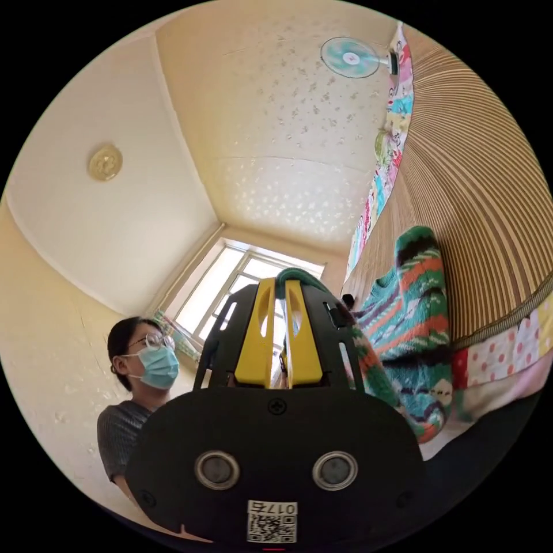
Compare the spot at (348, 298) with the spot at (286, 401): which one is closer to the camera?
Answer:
spot at (286, 401)
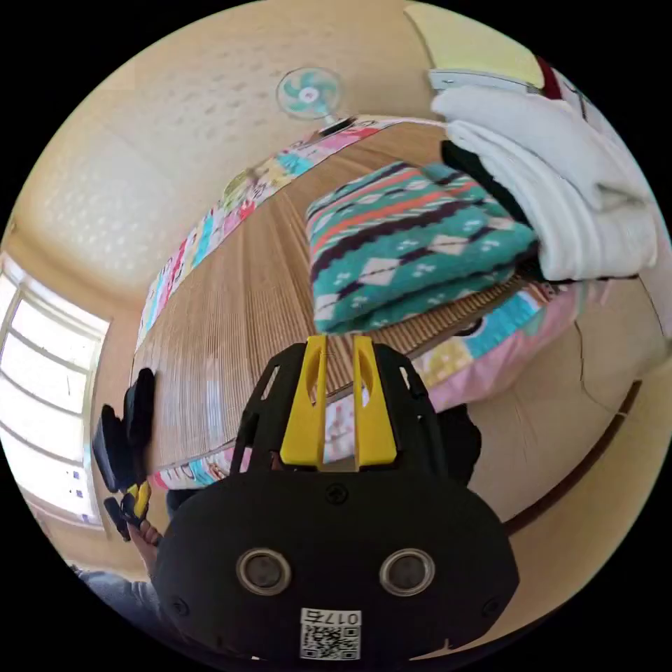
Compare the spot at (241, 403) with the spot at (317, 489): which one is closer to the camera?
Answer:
spot at (317, 489)
